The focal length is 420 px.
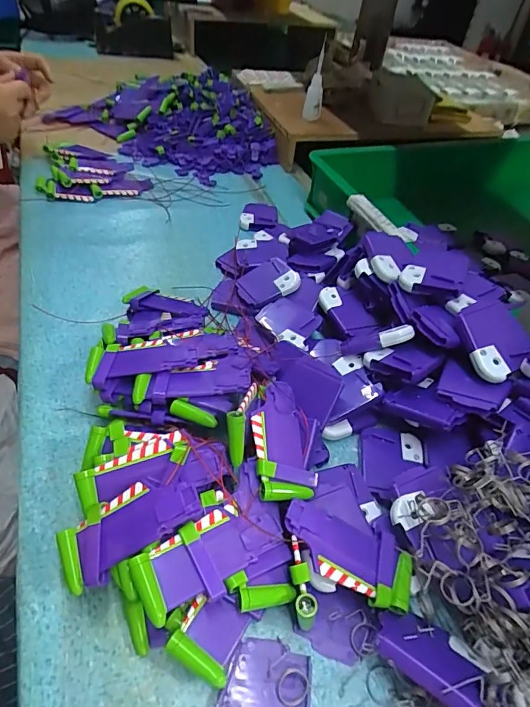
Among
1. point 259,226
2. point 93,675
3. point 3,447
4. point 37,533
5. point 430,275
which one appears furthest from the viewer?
point 3,447

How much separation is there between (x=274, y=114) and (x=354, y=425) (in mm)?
546

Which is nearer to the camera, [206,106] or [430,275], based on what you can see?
[430,275]

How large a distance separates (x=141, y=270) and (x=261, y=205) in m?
0.201

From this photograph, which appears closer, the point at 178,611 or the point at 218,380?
the point at 178,611

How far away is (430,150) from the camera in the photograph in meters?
0.608

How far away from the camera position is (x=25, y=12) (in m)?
1.290

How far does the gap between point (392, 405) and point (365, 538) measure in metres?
0.110

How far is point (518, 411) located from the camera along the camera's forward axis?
1.038 feet

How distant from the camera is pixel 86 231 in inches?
21.02

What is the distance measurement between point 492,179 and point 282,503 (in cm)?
67.6

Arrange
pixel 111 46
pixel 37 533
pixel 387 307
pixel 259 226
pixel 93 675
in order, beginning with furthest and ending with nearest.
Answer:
pixel 111 46, pixel 259 226, pixel 387 307, pixel 37 533, pixel 93 675

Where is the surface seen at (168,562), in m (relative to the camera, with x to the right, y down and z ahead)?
(-0.056, 0.122, 0.246)

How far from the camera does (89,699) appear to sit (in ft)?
0.774

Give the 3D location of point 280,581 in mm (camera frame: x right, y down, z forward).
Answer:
(10, 141, 260)

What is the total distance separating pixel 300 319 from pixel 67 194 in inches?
15.25

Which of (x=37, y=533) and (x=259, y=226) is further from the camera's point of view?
(x=259, y=226)

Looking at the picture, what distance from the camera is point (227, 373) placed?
34.7 cm

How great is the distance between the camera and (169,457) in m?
0.280

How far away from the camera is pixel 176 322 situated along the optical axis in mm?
396

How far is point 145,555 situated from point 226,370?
153 mm

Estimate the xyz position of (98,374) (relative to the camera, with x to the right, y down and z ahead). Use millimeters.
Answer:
(-130, 17, 328)

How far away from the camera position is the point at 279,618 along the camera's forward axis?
270 millimetres
